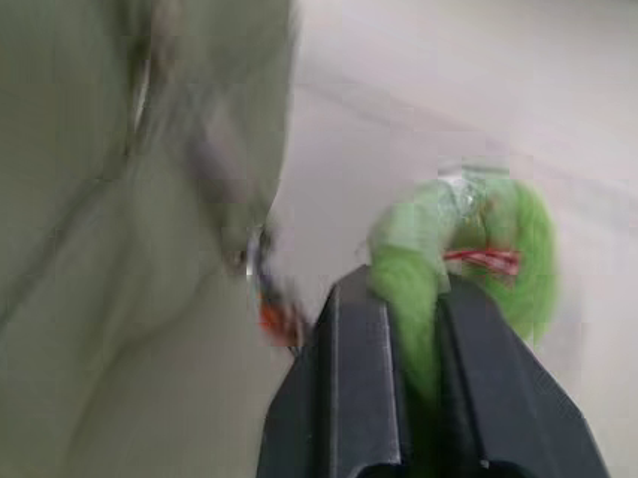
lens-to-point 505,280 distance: 106 millimeters
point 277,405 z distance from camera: 63 millimeters
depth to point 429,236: 86 millimeters
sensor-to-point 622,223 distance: 195 millimeters
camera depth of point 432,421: 66 millimeters
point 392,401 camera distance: 61 millimeters
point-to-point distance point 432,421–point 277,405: 18 millimeters
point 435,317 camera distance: 72 millimeters
